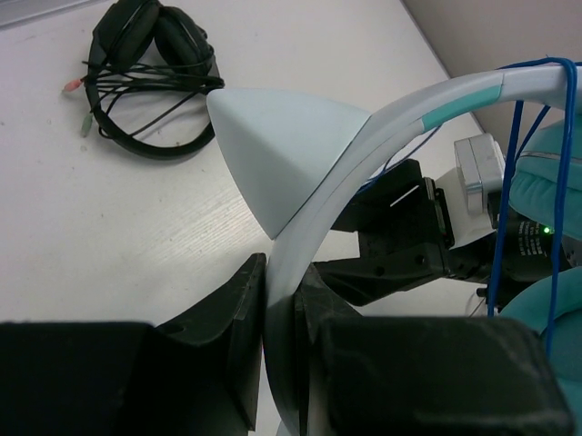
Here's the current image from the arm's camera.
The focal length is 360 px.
Prompt: From where this photo was taken, how far away is the pale headband at (382, 127)?
Response: 9.9 cm.

Prompt: Checking: how far is the point at (220, 328) from my camera right now?
Response: 7.5 cm.

Prompt: Camera distance of the point at (486, 44)?
Response: 68.3 cm.

Prompt: Find the distance between the point at (88, 14) and the camera.
Response: 44.2 cm.

